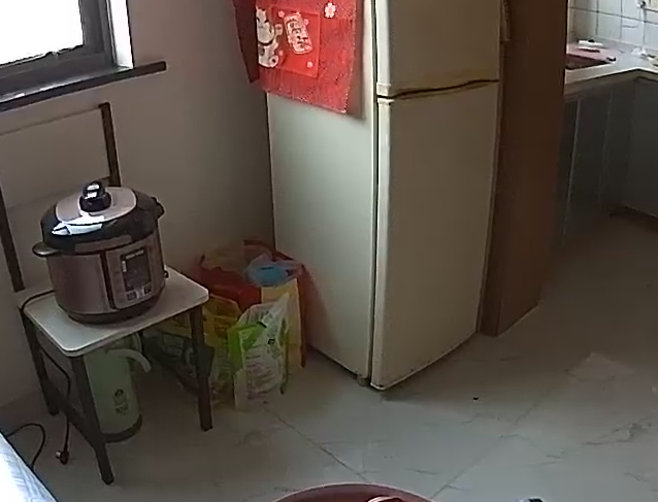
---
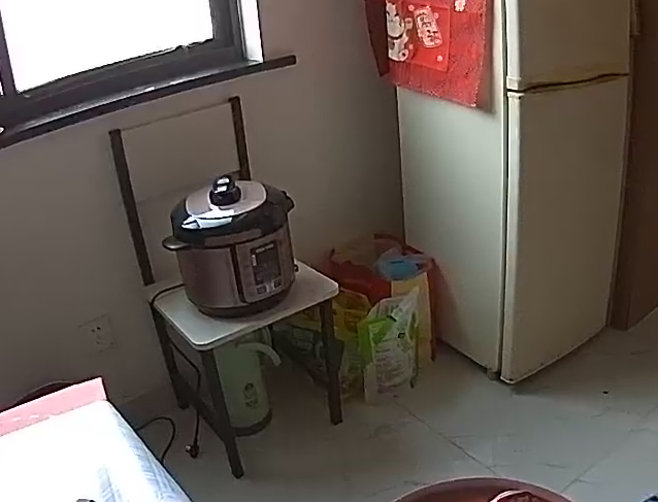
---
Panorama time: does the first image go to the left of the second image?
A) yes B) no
B)
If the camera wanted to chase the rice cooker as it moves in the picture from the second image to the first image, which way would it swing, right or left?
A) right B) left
B)
